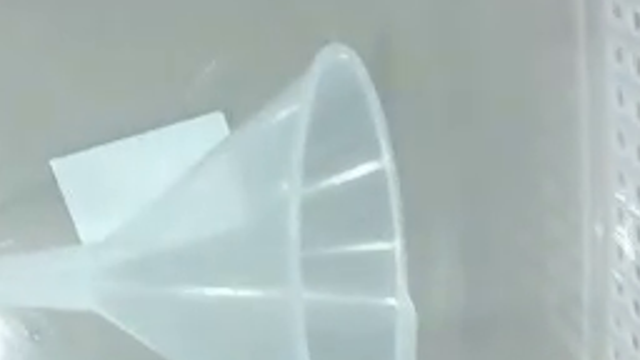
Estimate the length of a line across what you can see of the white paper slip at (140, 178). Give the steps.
Real size ≈ 4.1 cm
Opposite edges: (66, 203), (201, 158)
Size in the image = √((201 - 66)² + (203 - 158)²) = 142 px
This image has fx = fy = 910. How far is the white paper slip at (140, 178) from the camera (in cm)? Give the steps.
Distance = focal length · real size / size in the image = 910 · 4.1 / 142 = 26.3 cm
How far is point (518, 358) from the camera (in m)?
0.280
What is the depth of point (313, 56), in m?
0.242
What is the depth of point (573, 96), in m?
0.249
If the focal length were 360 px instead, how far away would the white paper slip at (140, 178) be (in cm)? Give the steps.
Distance = focal length · real size / size in the image = 360 · 4.1 / 142 = 10.4 cm
